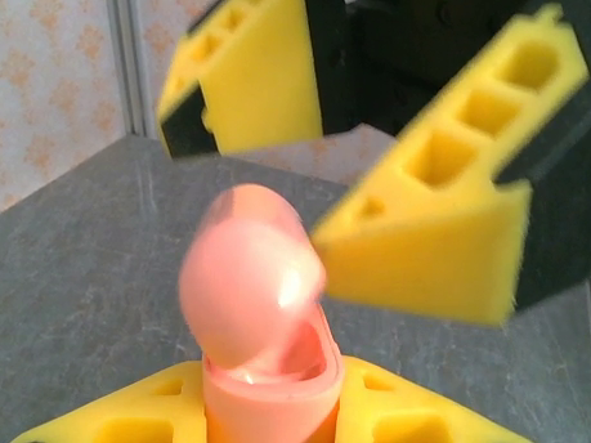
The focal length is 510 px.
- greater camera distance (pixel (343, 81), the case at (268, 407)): Pixel (343, 81)
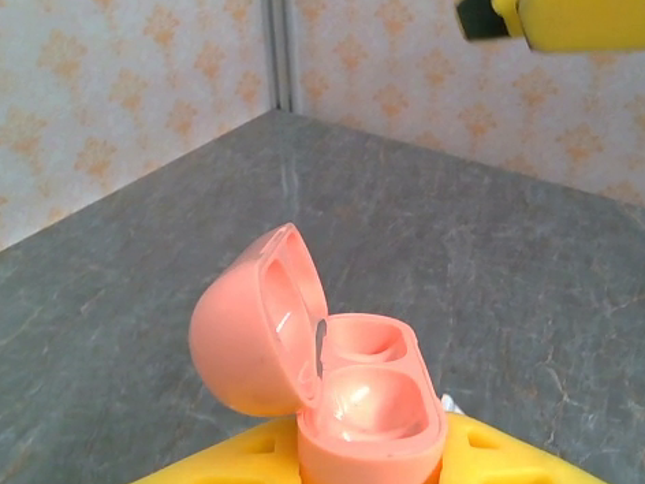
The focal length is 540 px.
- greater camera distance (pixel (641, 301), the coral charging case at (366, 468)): Pixel (641, 301)
